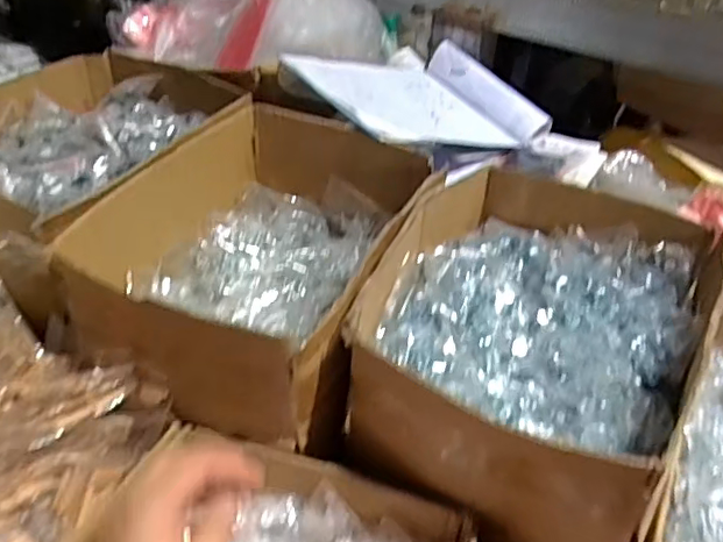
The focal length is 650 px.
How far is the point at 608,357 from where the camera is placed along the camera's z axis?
581 millimetres

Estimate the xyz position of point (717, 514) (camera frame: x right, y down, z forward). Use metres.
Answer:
(0.301, 0.206, 0.542)

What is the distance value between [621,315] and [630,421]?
0.419 feet

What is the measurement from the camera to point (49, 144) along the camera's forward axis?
72.4cm

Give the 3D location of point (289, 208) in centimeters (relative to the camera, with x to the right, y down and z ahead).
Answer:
(-8.8, -7.6, 80.3)

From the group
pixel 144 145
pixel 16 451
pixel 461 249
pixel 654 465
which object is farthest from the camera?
pixel 144 145

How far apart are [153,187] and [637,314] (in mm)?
485

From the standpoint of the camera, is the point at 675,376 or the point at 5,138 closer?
the point at 675,376

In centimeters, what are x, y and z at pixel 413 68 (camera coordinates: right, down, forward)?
(8.0, -31.1, 99.5)

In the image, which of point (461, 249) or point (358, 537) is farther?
point (461, 249)

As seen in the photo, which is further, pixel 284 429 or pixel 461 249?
pixel 461 249

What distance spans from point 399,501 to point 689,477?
0.252 metres

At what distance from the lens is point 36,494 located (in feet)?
1.657

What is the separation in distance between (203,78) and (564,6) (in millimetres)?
487

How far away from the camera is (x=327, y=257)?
738 millimetres

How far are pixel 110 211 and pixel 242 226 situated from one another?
0.193 meters

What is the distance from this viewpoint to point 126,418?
0.565 m

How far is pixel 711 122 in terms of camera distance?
987mm

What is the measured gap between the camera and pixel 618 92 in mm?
1071

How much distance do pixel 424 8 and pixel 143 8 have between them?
0.410 metres

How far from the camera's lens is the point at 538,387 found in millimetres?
569

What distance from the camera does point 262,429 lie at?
540 millimetres

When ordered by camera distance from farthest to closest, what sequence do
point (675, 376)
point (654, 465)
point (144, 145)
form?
point (144, 145) → point (675, 376) → point (654, 465)
